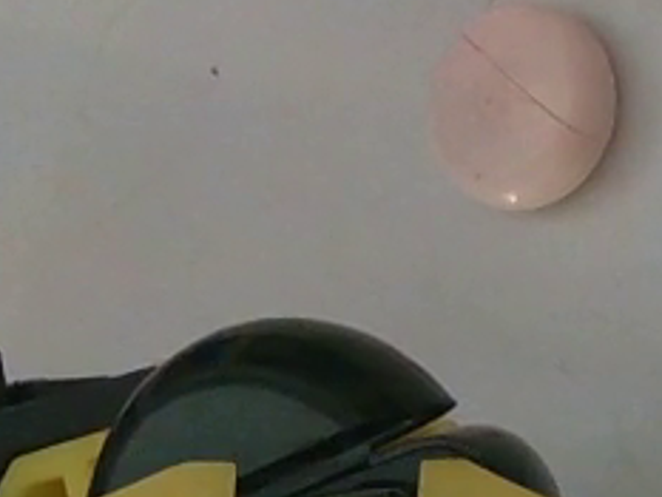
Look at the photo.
How wide does the pale pink round disc located at (524, 106) measure? Use centimetres.

4.6

Which is further into the scene, the pale pink round disc located at (524, 106) or the open case located at (265, 404)?

pale pink round disc

